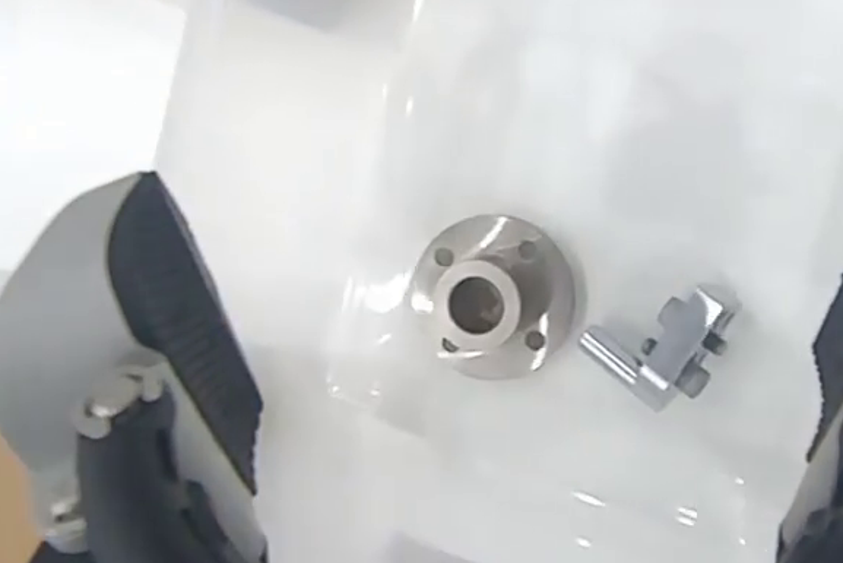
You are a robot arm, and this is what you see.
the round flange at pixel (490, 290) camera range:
237 mm.
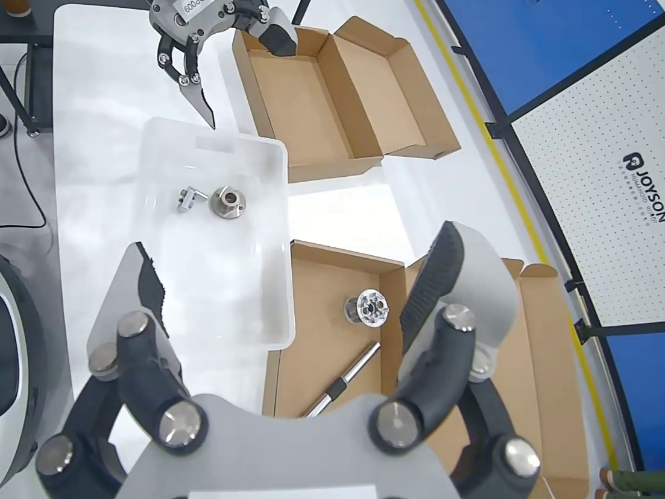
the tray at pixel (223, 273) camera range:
439 mm.
